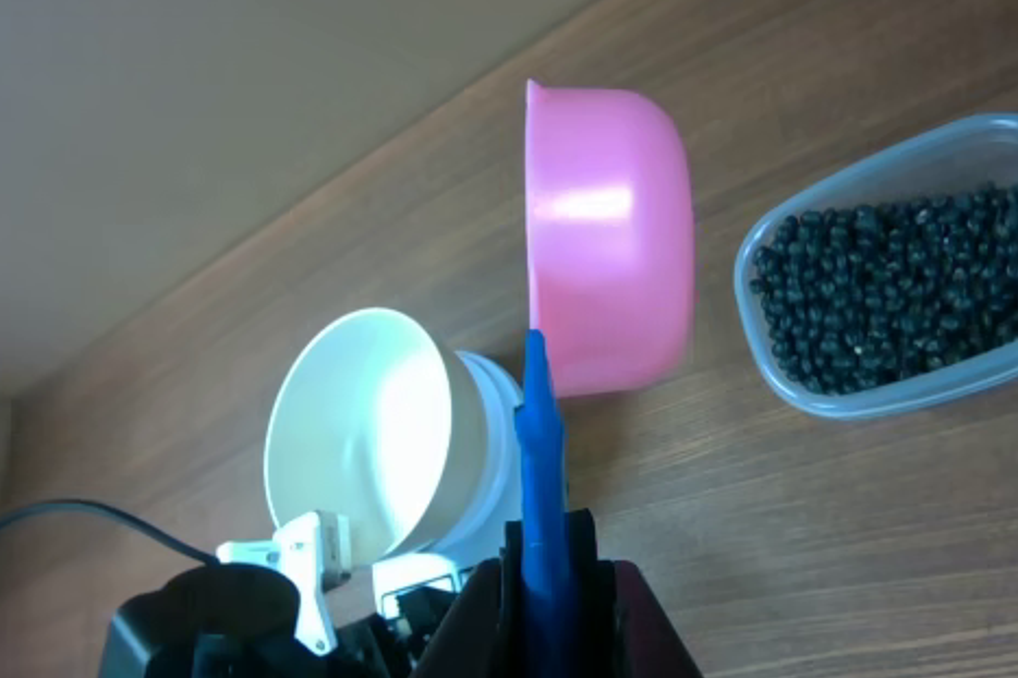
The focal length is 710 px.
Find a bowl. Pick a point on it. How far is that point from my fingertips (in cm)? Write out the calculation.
Where the fingertips would meet: pixel (560, 596), depth ≈ 9.5 cm
Bowl: pixel (1008, 149), depth ≈ 32.5 cm
Ahead = object depth - fingertip depth = 32.5 - 9.5 = 23.0 cm
Right of the fingertips ≈ 20.7 cm
Down from the fingertips ≈ -12.2 cm
Distance = sqrt(ahead^2 + right^2 + down^2) = sqrt(23.0^2 + 20.7^2 + (-12.2)^2) = 33.3 cm
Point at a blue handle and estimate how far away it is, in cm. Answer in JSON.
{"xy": [548, 570], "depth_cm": 8.2}
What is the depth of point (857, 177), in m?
0.345
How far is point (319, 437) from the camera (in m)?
0.507
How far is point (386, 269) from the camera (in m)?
0.630
